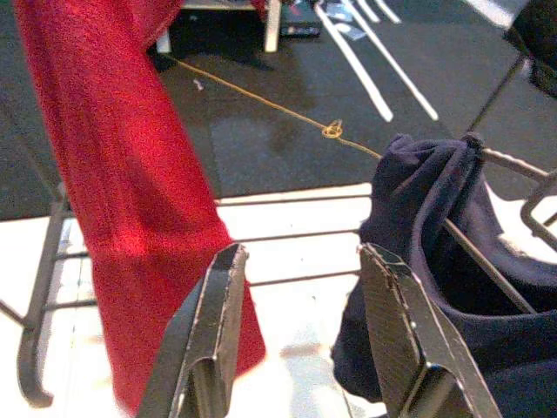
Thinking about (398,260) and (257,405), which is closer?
(398,260)

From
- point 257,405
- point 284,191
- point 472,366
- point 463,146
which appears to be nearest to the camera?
point 472,366

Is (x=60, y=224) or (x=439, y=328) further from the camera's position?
(x=60, y=224)

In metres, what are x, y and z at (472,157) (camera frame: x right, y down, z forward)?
(0.150, -0.038, 0.278)

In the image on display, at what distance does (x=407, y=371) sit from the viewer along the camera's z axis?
0.072m

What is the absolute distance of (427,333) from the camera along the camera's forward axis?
0.235 ft

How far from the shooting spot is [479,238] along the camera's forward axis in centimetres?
30.9

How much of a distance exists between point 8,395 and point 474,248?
0.853 m

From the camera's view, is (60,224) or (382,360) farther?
(60,224)

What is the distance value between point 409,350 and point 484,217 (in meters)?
0.292

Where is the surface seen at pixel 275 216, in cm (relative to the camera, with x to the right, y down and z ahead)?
(-2.2, 3.1, 100.1)

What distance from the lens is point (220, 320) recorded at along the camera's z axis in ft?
0.243

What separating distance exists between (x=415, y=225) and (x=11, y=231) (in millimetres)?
977

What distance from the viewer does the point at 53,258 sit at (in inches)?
28.53

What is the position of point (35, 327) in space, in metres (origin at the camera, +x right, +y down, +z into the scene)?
(-0.452, 0.224, 0.635)

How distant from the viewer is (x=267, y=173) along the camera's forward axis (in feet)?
3.594

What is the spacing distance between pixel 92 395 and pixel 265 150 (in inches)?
31.43

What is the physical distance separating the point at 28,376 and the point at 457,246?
71.6 centimetres

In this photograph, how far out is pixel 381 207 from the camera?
0.369 meters

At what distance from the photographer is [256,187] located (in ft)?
3.460

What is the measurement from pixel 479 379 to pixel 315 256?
88.6 cm

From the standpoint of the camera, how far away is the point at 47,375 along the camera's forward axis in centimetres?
70.3

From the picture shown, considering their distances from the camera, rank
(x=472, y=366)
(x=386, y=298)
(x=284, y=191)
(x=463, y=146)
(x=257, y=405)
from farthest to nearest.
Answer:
(x=284, y=191) > (x=257, y=405) > (x=463, y=146) > (x=386, y=298) > (x=472, y=366)
